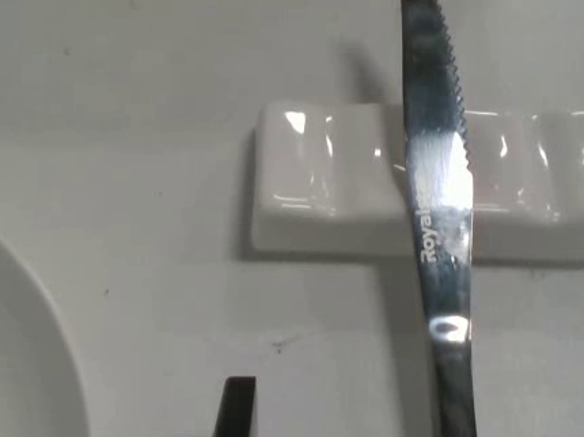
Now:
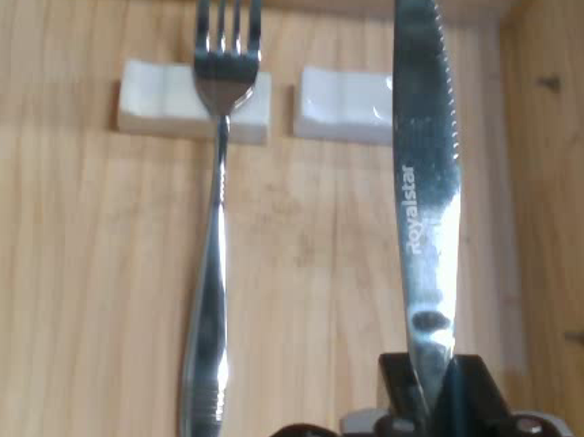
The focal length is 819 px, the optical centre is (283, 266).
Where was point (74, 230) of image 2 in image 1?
out of view
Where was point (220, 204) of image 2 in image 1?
out of view
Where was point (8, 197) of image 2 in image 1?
out of view
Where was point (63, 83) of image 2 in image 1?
out of view
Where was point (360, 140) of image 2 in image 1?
out of view
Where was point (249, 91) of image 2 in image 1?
out of view
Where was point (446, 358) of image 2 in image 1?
moved
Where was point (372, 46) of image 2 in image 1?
out of view
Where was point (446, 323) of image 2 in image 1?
moved
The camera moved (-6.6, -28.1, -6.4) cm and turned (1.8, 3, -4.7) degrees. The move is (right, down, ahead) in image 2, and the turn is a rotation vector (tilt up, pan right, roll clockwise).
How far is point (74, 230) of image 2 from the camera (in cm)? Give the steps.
Same point in image 1: out of view, so can't triangulate
Estimated depth ≈ 38.3 cm
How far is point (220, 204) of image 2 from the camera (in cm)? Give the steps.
Same point in image 1: out of view, so can't triangulate
Estimated depth ≈ 38.9 cm
